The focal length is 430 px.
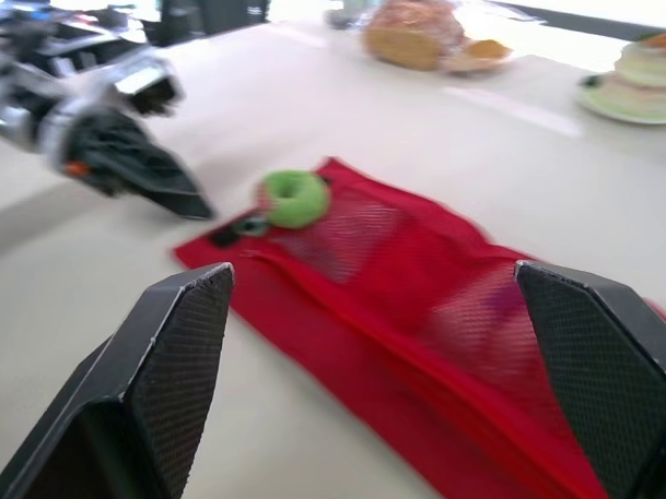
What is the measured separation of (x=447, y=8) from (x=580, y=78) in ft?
0.650

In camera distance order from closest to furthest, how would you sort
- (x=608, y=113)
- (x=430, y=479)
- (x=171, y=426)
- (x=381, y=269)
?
(x=171, y=426)
(x=430, y=479)
(x=381, y=269)
(x=608, y=113)

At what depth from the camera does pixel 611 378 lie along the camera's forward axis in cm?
6.8

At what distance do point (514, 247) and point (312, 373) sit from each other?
0.597 ft

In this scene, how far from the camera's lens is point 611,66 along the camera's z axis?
48.1cm

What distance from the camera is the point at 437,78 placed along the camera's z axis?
568mm

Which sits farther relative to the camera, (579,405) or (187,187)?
(187,187)

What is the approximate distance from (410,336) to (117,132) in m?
0.263

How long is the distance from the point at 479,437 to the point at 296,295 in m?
0.137

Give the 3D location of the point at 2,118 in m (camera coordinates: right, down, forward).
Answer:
(-0.249, -0.099, 0.315)

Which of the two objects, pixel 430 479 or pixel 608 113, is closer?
pixel 430 479

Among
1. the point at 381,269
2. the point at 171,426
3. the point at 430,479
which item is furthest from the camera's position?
the point at 381,269

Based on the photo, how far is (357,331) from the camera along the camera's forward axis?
0.849 ft

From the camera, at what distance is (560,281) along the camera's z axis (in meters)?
0.084

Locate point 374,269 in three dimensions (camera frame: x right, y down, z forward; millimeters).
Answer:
(28, 13, 296)

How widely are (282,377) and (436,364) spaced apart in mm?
87

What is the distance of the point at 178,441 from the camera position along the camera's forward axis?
6.8cm

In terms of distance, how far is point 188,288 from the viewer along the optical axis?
78mm

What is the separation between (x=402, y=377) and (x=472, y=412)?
0.132 ft

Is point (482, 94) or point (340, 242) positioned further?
point (482, 94)

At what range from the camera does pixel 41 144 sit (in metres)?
0.326

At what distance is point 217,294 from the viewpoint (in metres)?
0.092

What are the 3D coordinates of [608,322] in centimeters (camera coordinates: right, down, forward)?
(4.5, 1.2, 6.9)
